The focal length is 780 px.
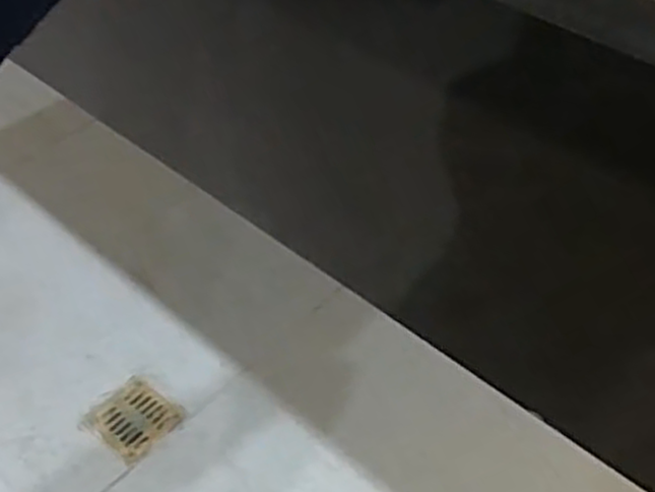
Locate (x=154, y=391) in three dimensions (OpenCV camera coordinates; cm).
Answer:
(-23.1, 19.5, 103.1)

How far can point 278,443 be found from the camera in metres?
1.002

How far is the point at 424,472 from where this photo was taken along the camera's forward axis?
0.971 meters

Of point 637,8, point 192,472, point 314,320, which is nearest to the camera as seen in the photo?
point 637,8

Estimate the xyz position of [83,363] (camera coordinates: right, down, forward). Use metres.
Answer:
(-0.336, 0.162, 1.057)

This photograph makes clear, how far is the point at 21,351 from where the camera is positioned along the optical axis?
42.32 inches

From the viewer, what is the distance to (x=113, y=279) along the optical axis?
1.189 meters

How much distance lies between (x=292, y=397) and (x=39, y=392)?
1.118 feet

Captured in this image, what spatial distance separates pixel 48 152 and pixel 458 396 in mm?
833

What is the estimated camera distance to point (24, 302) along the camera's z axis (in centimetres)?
113.9

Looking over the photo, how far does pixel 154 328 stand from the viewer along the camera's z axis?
111.1 centimetres

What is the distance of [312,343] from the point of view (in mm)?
1093

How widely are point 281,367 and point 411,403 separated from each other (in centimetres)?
18.8

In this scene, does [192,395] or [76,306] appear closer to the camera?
[192,395]

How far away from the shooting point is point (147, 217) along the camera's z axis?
4.211 feet

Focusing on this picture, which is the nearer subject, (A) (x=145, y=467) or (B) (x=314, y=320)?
(A) (x=145, y=467)

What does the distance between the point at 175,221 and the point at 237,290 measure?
0.663 ft

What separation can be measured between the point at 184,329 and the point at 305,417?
0.220m

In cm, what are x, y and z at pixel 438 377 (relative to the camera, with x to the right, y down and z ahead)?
(14.1, 16.8, 100.9)

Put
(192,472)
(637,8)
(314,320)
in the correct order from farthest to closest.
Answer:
1. (314,320)
2. (192,472)
3. (637,8)

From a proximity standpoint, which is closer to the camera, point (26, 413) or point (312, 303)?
point (26, 413)

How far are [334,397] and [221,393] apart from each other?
151mm

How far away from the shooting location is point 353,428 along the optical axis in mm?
1022
